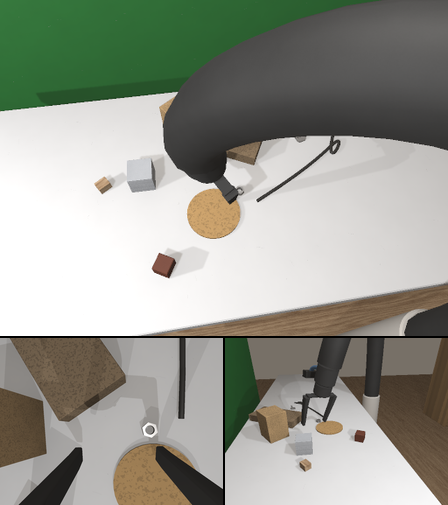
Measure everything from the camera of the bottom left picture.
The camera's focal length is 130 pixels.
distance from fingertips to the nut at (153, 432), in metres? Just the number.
0.048
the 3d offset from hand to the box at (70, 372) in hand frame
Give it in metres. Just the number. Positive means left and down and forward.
[0.055, -0.091, 0.024]
